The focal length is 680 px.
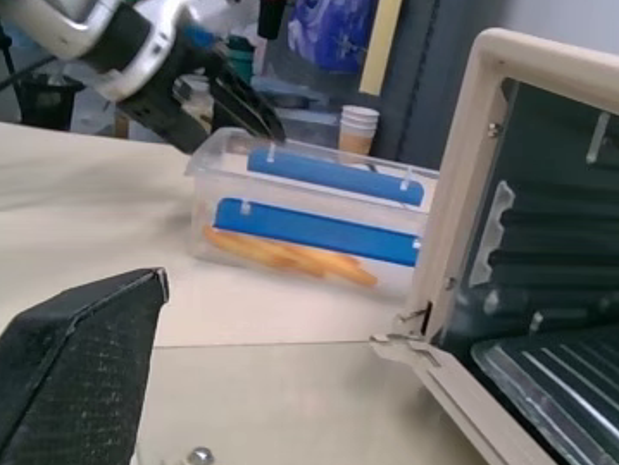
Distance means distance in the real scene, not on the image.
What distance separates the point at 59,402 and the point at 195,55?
17.57 inches

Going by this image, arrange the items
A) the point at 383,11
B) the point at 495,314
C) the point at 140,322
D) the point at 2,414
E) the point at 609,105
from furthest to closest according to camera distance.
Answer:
the point at 383,11
the point at 495,314
the point at 609,105
the point at 140,322
the point at 2,414

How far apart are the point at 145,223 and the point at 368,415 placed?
0.250m

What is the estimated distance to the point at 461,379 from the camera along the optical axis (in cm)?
31.7

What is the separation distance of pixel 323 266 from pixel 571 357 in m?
0.195

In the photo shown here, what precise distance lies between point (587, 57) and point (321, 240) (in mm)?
254

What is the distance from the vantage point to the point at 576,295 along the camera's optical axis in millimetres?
366

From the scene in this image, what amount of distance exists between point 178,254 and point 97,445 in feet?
1.396

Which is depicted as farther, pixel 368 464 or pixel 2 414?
pixel 368 464

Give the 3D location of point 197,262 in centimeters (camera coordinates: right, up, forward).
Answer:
(-7.8, -2.1, 49.3)

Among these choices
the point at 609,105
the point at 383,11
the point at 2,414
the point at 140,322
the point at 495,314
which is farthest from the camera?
the point at 383,11

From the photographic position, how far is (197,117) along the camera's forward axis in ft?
1.707

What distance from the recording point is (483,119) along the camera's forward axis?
30.9cm

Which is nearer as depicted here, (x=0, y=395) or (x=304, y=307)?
(x=0, y=395)

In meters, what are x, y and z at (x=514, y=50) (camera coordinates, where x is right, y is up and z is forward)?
(0.088, 0.078, 0.285)

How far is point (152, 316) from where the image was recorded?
10.0 cm

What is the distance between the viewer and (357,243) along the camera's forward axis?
1.561ft

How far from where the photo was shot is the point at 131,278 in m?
0.097

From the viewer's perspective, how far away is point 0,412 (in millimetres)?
64

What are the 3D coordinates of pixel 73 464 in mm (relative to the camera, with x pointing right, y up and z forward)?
(-24, -24, 72)

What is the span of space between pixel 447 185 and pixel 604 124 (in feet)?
0.270

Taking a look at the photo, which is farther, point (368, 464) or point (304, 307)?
point (304, 307)

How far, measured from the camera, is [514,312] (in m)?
0.352
